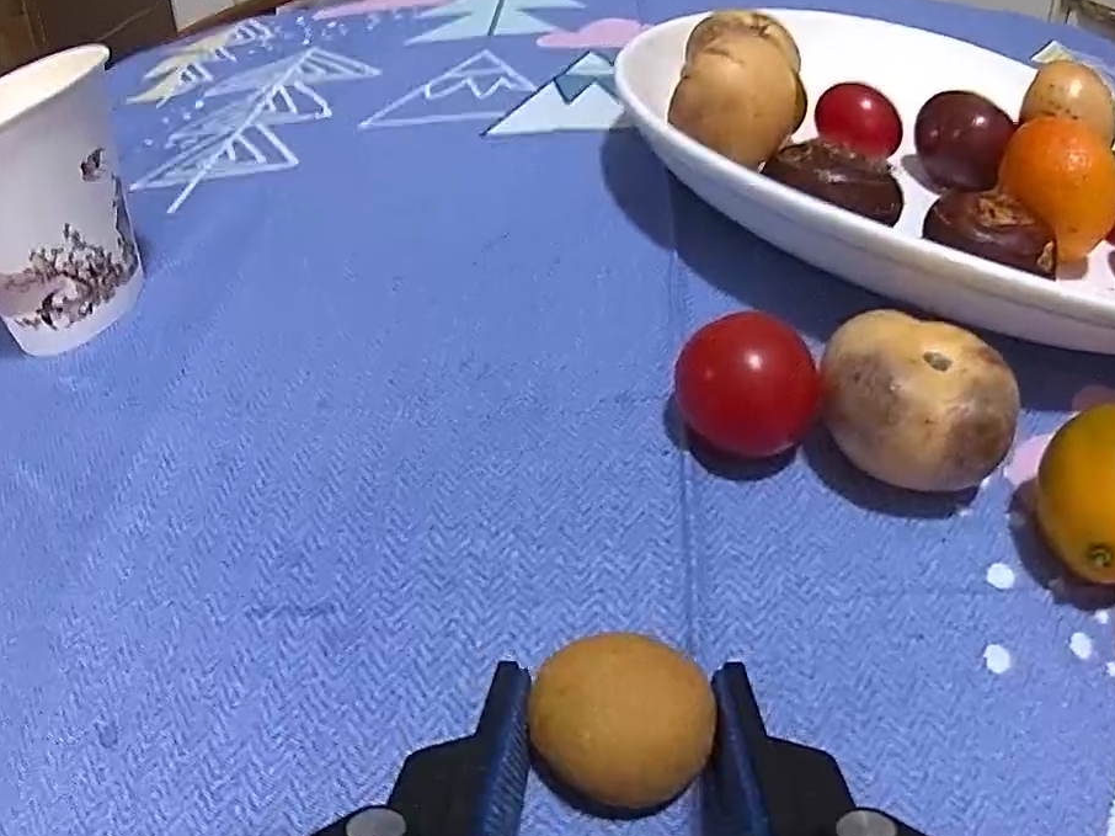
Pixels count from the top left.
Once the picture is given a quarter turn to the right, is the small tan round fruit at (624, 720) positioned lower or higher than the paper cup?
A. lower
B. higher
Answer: A. lower
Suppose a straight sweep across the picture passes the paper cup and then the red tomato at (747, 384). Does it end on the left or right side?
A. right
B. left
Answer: A. right
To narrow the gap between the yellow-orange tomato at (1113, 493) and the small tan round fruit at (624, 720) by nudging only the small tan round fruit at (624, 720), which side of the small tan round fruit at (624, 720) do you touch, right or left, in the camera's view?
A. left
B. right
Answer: A. left
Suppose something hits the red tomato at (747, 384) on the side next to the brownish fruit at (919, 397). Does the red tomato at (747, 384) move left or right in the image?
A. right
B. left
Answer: B. left
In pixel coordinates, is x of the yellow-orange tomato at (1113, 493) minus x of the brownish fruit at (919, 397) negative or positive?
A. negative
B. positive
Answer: B. positive
